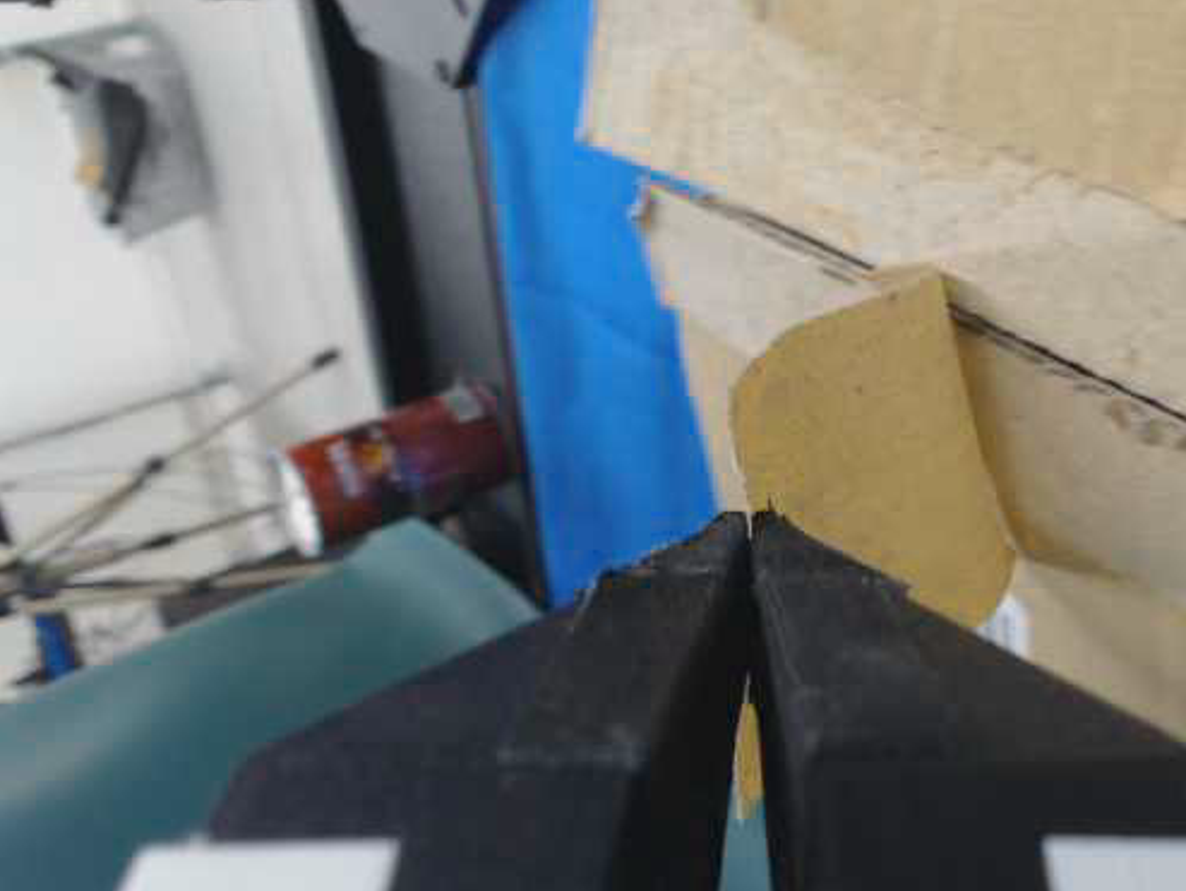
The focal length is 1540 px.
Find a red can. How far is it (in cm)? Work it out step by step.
Position in the image: (394, 462)
Opposite edges: (378, 419), (411, 514)
Size in the image = √((411 − 378)² + (514 − 419)²) = 101 px
Real size ≈ 4.8 cm
Depth = focal length × real size / size in the image = 1540 × 4.8 / 101 = 73.2 cm
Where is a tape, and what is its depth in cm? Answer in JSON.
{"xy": [863, 428], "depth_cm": 19.3}
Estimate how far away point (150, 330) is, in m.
4.233
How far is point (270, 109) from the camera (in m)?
3.239
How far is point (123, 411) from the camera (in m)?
4.101
